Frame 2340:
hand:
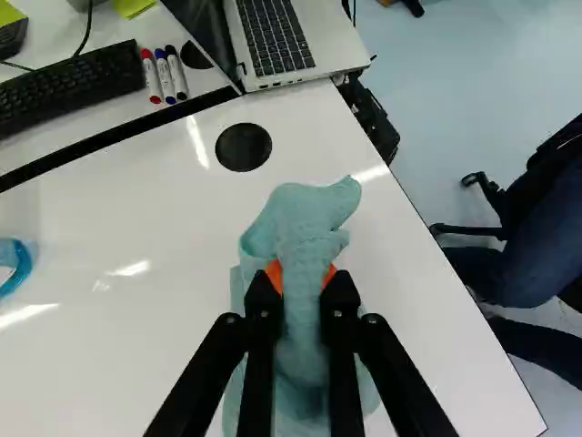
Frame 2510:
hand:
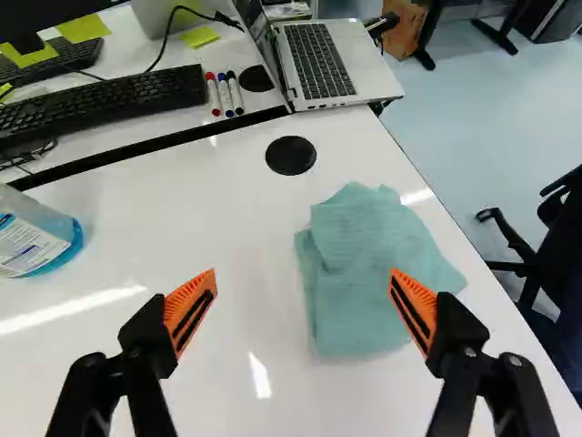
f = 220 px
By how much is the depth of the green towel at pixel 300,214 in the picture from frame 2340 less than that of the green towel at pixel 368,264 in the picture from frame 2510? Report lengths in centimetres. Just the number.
10.3

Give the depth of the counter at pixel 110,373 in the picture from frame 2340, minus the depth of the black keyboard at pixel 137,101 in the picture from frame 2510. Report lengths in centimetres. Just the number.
-14.5

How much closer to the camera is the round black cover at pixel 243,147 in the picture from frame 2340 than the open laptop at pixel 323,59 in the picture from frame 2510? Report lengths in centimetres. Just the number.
12.2

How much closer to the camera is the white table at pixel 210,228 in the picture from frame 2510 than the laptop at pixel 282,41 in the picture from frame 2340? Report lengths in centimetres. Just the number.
5.6

